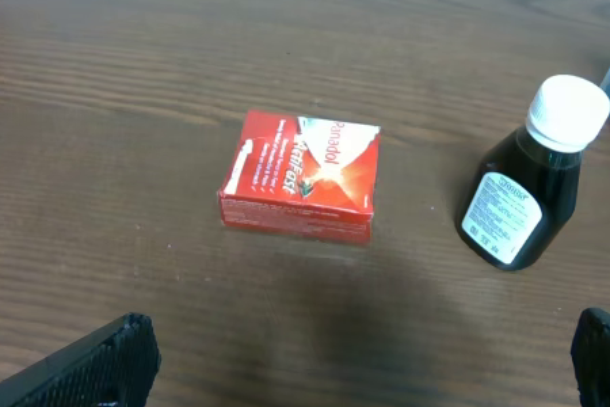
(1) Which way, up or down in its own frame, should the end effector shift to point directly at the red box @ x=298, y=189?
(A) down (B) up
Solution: (A)
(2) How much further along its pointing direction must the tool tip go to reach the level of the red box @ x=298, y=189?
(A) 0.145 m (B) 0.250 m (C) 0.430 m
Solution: (A)
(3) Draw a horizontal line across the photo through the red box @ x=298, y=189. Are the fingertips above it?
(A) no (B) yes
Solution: (A)
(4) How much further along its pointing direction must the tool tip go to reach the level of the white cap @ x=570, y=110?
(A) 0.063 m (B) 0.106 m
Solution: (B)
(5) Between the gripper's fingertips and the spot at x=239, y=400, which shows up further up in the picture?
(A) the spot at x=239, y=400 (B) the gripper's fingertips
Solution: (B)
